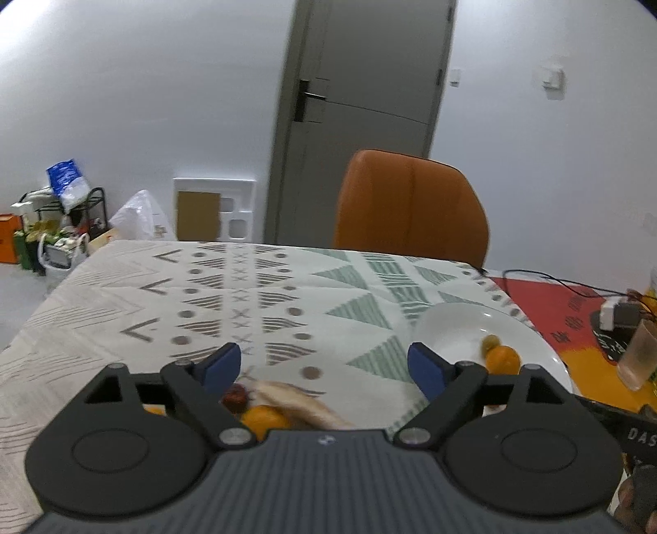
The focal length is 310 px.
With point [552, 215] as zero, what's the depth of point [482, 46]?
1: 0.306 m 2: 0.211 m
Answer: 2
Distance, point [227, 108] to point [210, 127]?
1: 0.263 m 2: 0.135 m
Answer: 2
Out of point [227, 108] and point [290, 417], which is closer in?
1: point [290, 417] 2: point [227, 108]
Answer: 1
Distance from camera to point [108, 105]: does it exceed 2 m?
1: No 2: Yes
Answer: 1
Let me know whether point [210, 127] is farther from the camera than 0.7 m.
1: Yes 2: No
Answer: 1
need distance point [552, 215] to point [482, 46]
1: 1.883 m 2: 3.778 m 3: 0.939 m
Answer: 3
More than 2.2 m between the camera and point [298, 131]?
1: Yes 2: No
Answer: 2
